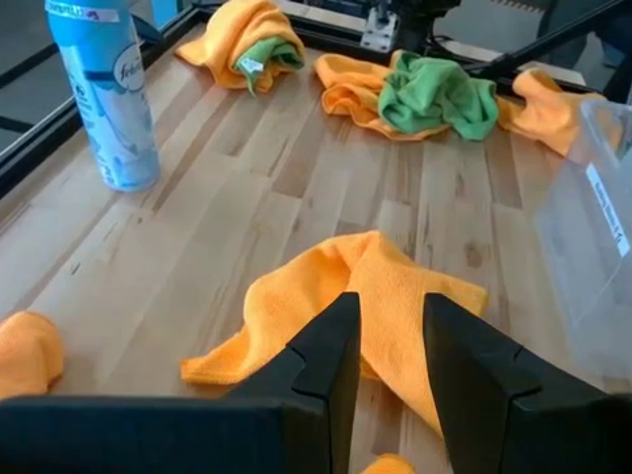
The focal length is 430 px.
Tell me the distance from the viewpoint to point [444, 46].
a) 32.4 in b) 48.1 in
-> a) 32.4 in
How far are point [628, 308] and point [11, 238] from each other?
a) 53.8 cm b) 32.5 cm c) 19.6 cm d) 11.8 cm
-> a) 53.8 cm
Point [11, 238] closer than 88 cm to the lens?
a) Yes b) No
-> a) Yes
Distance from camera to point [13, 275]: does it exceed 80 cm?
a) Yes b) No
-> b) No
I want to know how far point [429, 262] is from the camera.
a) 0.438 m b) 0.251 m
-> a) 0.438 m
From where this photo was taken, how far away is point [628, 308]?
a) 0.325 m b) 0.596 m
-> a) 0.325 m
